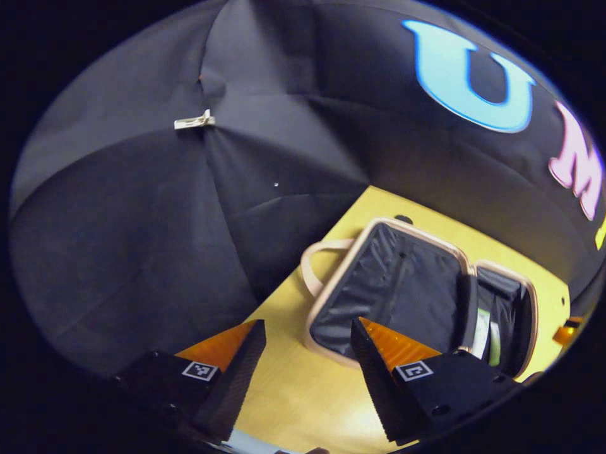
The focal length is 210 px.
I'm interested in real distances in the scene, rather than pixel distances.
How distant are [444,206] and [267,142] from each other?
1.763 feet

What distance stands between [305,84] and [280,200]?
38.0 centimetres

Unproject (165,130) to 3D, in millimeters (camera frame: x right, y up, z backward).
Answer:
(-284, 227, -298)

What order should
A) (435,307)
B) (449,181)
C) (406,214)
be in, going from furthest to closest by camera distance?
(406,214) > (449,181) > (435,307)

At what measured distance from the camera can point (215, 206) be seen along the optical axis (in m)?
0.469

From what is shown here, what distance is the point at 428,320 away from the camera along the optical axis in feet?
0.798

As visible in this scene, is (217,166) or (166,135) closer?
(166,135)

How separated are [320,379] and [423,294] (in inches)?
8.99

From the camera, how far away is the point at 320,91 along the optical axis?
402 millimetres

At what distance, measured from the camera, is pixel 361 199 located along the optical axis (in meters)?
0.568

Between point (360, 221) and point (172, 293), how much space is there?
0.517 m

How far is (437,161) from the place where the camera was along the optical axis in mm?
405

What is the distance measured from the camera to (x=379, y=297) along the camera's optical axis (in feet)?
0.928

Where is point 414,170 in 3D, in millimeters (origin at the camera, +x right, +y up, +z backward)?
(301, 176, -469)

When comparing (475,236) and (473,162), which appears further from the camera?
(475,236)

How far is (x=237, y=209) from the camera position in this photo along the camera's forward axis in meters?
0.518

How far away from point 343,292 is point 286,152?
1.332 feet

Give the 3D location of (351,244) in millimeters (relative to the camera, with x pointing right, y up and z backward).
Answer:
(94, -38, -380)

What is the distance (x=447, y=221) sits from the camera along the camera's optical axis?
511 mm

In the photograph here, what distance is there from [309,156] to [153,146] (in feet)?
1.282

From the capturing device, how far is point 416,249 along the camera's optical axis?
345 millimetres

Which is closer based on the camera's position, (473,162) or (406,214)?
(473,162)

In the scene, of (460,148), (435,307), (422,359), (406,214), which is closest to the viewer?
(422,359)
